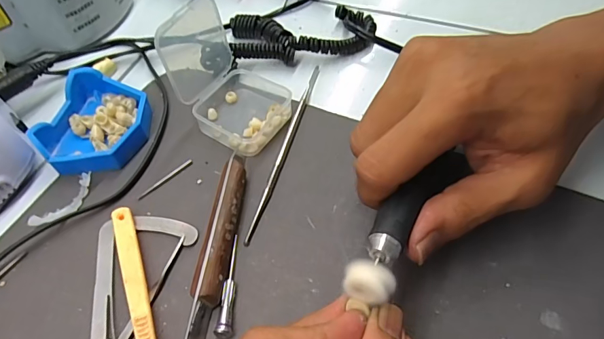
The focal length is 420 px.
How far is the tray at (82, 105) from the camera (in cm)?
29.3
